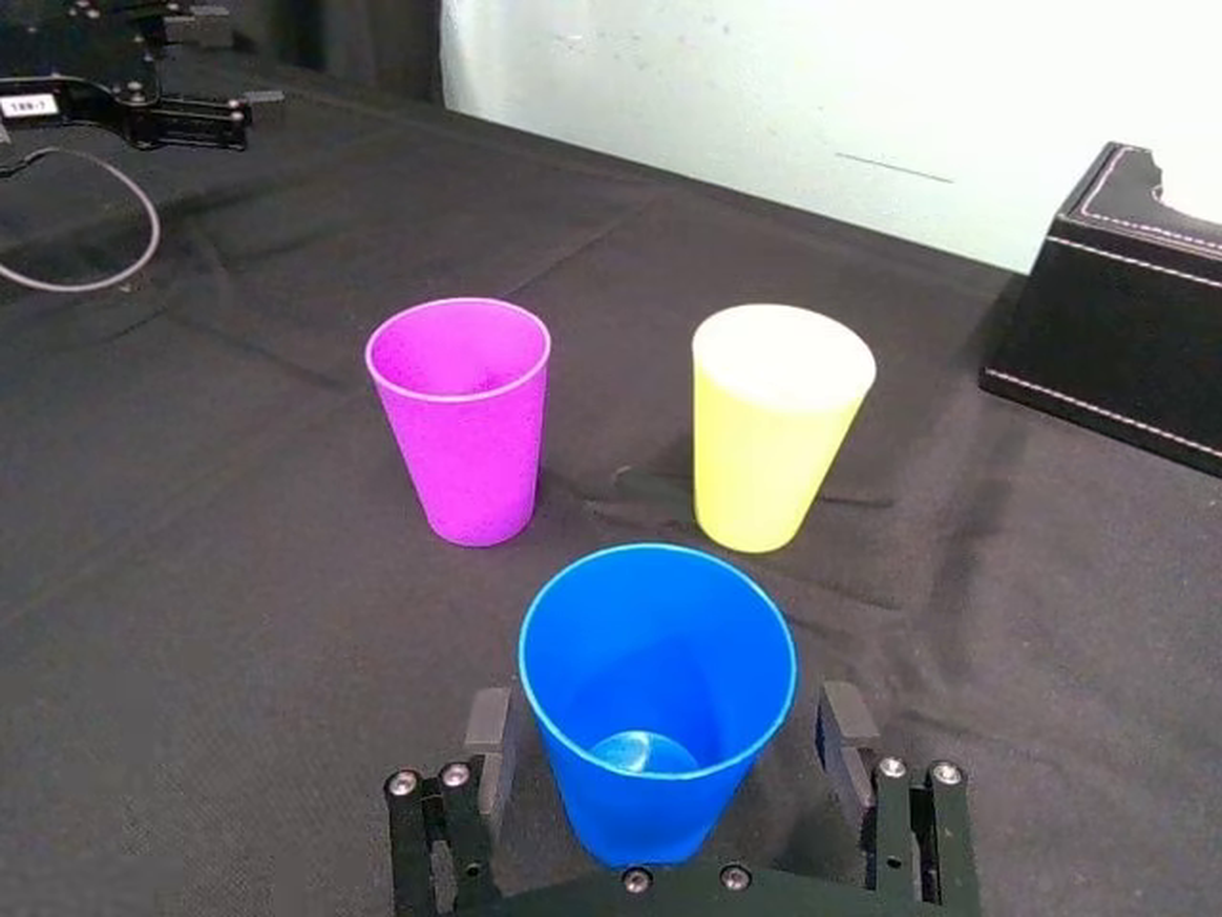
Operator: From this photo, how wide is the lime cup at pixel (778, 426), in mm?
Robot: 54 mm
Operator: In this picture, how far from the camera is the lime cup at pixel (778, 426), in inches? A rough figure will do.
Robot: 10 in
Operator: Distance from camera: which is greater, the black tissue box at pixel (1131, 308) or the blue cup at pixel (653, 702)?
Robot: The black tissue box
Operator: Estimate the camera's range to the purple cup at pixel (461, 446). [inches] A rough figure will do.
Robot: 10 in
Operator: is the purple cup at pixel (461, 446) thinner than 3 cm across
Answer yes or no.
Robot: No
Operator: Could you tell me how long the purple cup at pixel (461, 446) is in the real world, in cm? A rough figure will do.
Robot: 10 cm
